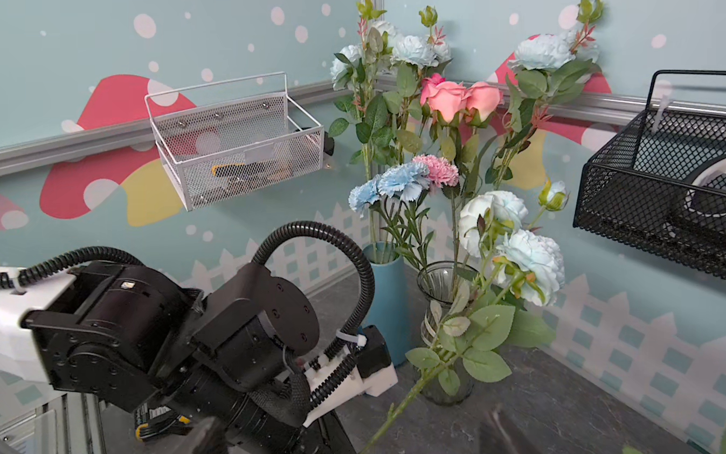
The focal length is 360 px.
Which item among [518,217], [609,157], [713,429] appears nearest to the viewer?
[518,217]

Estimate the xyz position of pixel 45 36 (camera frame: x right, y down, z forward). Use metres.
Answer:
(-0.434, -0.241, 0.479)

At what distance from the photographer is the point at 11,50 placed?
0.461 m

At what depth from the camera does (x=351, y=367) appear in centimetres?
29.4

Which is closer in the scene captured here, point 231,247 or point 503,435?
point 503,435

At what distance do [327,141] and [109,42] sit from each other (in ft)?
1.197

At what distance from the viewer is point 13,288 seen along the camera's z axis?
232 mm

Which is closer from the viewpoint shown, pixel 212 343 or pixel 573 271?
pixel 212 343

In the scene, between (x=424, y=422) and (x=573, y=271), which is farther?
(x=573, y=271)

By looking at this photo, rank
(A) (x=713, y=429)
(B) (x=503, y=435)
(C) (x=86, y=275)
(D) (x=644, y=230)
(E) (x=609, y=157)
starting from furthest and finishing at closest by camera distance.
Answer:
1. (A) (x=713, y=429)
2. (E) (x=609, y=157)
3. (D) (x=644, y=230)
4. (C) (x=86, y=275)
5. (B) (x=503, y=435)

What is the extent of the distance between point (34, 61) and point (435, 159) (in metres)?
0.570

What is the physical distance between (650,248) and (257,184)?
533 millimetres

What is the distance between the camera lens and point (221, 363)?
238 mm

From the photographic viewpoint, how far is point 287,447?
0.944 feet

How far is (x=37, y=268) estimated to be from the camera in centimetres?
24.1

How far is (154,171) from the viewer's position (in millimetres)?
621

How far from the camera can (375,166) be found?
69.6 centimetres

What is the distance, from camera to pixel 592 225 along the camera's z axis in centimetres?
44.0

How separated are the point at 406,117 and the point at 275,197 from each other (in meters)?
0.347

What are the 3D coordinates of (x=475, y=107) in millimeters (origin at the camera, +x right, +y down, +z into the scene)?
(166, -165, 557)

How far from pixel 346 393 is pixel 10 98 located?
578 mm

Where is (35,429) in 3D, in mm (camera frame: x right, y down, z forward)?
(-561, 323, 578)

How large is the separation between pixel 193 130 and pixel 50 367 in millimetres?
471
